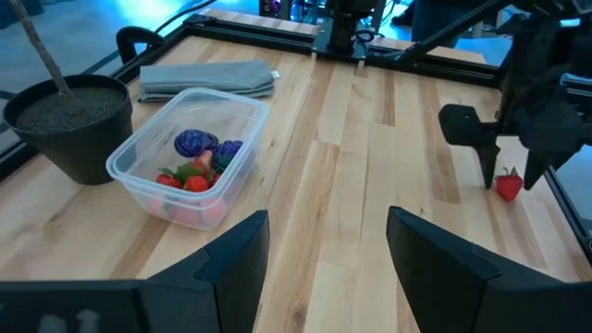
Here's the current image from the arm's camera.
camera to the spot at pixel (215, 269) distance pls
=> Estimated at 2.5 inches.
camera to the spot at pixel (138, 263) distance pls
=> Estimated at 12.3 inches.
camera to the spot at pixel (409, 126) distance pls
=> Estimated at 20.8 inches.
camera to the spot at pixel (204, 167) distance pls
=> Estimated at 14.8 inches.
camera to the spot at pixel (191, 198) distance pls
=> Estimated at 10.7 inches.
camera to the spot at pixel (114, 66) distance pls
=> Estimated at 89.7 inches.
